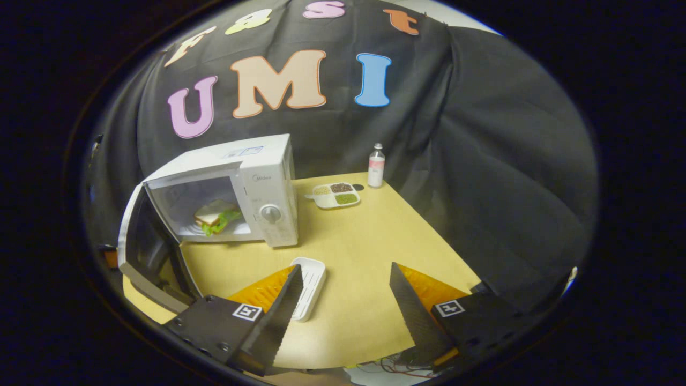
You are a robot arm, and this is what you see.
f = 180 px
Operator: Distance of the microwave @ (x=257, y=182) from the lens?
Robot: Close to 0.289 meters.
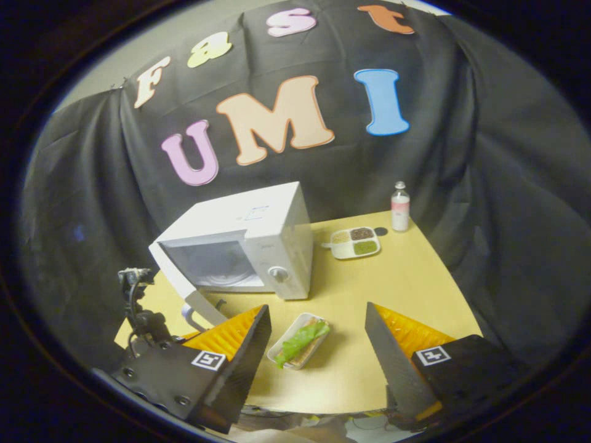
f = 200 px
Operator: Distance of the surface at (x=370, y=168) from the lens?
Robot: Close to 0.682 meters.
